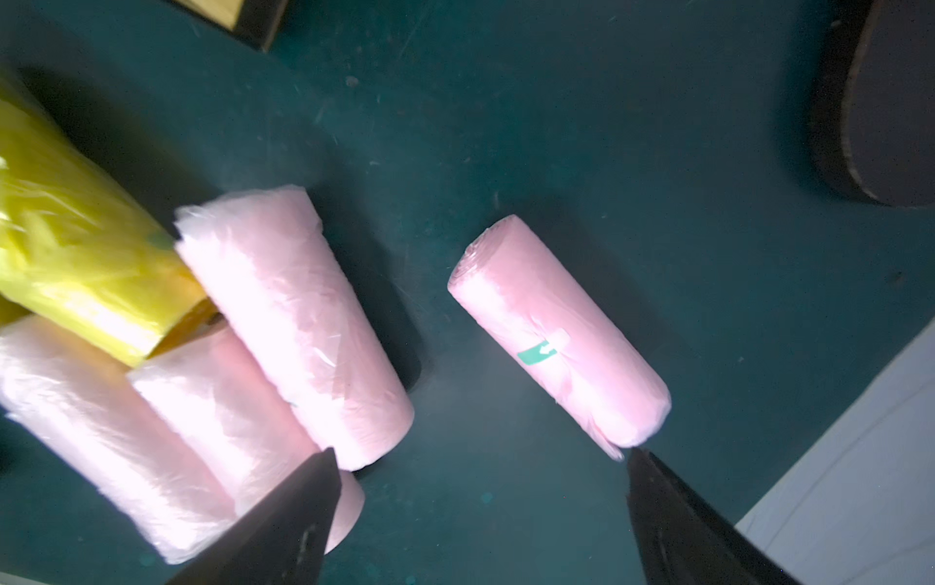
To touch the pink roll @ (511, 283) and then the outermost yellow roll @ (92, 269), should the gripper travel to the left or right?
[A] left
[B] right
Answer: [A]
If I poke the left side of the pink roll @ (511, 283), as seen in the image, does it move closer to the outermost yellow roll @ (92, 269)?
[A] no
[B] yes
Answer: [A]
